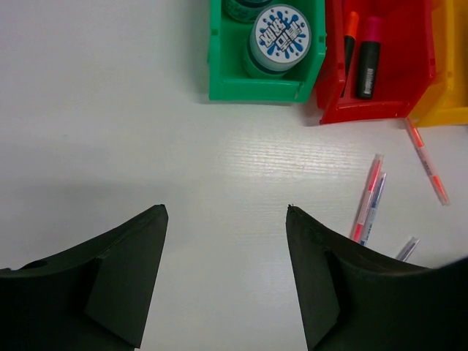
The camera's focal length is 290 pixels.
If the photo were flipped horizontally, which side would the blue pen located at x=373, y=211 be on, right or left? Answer: left
Imagine arms parked at each side of the frame. Which arm, right or left, would need to stretch less to reach the blue pen located at x=373, y=211? Answer: right
Suppose a hand presses on the camera-view right side of the pink pen located at x=358, y=226 and shoves it sideways; will the pink pen located at x=358, y=226 go away from the gripper or toward the gripper? Answer: toward the gripper
